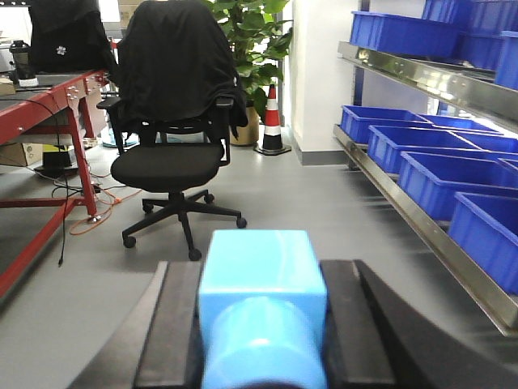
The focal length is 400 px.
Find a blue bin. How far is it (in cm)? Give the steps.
Position in the image: (387, 32)
Endpoints: (352, 28), (456, 41)
Size in pixels = √((456 − 352)² + (41 − 28)²) = 105 px
True size ≈ 53.1 cm
Depth = focal length × true size ÷ size in pixels = 400 × 53.1 ÷ 105 = 202.3 cm
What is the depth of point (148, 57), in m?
2.03
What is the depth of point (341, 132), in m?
2.53
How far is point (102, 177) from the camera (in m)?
2.78
